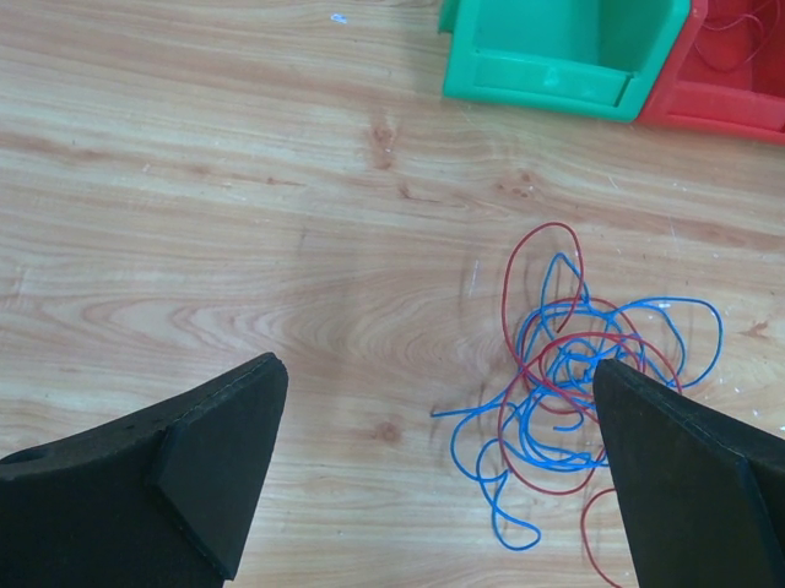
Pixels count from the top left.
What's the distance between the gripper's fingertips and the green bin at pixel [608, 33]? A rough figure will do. ~28 cm
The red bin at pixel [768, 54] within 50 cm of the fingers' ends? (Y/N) Y
